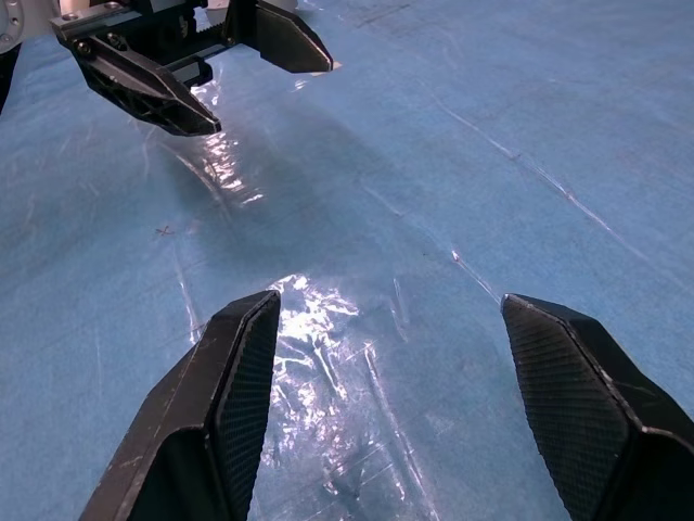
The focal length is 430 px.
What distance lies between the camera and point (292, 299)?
18.8 centimetres

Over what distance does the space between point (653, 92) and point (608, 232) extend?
0.108m

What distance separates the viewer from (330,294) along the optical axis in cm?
18.5

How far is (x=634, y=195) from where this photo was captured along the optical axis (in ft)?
0.596

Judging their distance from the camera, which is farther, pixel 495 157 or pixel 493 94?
pixel 493 94

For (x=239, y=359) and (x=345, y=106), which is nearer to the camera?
(x=239, y=359)

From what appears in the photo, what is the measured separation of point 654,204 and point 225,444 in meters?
0.193

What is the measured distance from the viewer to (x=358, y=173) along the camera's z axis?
235 millimetres

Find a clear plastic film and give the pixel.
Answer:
(316, 327)

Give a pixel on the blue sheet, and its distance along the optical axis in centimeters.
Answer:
[455, 163], 22.2 centimeters

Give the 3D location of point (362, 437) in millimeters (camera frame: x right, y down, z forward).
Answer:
(8, 58, 142)

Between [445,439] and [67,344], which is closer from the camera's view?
[445,439]

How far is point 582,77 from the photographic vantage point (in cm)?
24.7

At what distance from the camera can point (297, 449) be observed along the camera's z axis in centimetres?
14.5

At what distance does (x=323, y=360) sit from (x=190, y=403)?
10.3 cm

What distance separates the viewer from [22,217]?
295mm

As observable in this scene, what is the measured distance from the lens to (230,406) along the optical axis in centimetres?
6.7

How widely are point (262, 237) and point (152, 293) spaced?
0.199 feet

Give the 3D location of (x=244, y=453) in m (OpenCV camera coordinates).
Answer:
(-0.016, 0.033, 0.074)
